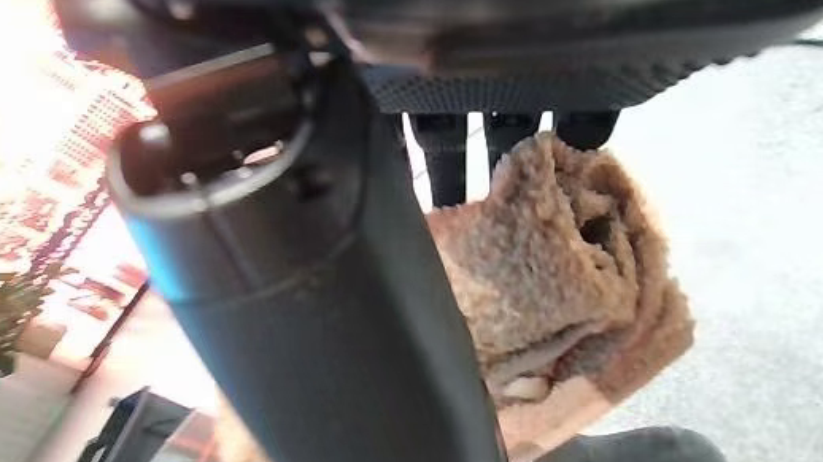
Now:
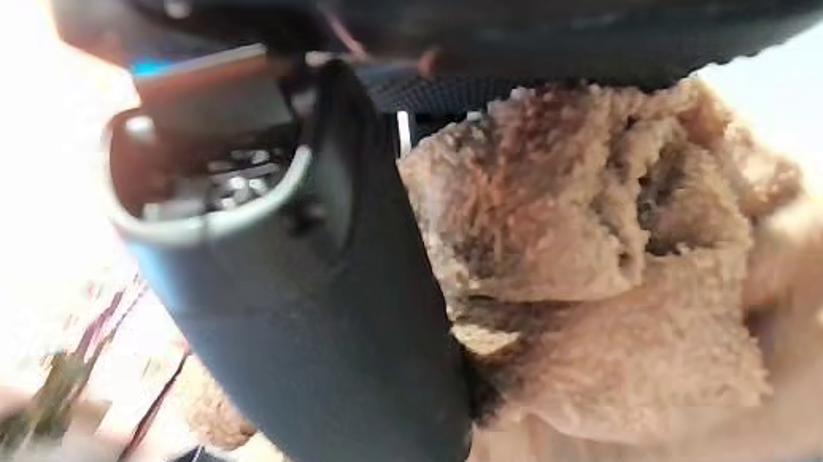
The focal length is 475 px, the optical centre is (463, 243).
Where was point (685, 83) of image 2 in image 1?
on the gripper
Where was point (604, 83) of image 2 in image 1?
on the gripper
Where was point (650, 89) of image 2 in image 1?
on the gripper
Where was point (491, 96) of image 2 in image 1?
on the gripper
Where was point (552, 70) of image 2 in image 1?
on the gripper
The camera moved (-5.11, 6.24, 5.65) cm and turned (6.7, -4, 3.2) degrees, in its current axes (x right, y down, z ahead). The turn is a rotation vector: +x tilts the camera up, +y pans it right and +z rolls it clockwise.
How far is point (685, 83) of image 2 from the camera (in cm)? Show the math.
Match in image 1: it moves with the camera, so can't triangulate
Estimated depth ≈ 7.5 cm
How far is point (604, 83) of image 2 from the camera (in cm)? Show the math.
Match in image 1: it moves with the camera, so can't triangulate
Estimated depth ≈ 7.0 cm
